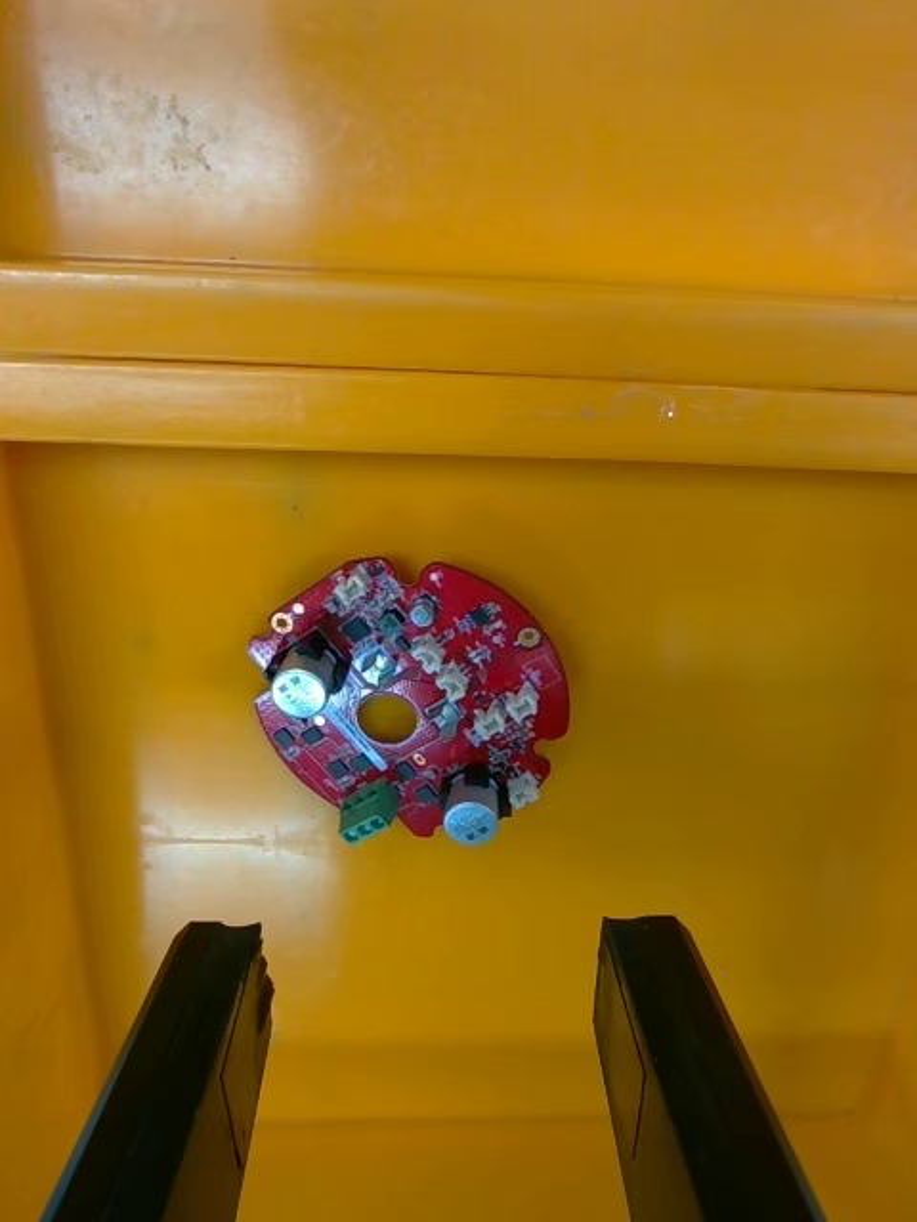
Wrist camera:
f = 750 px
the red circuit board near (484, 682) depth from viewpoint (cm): 21.4
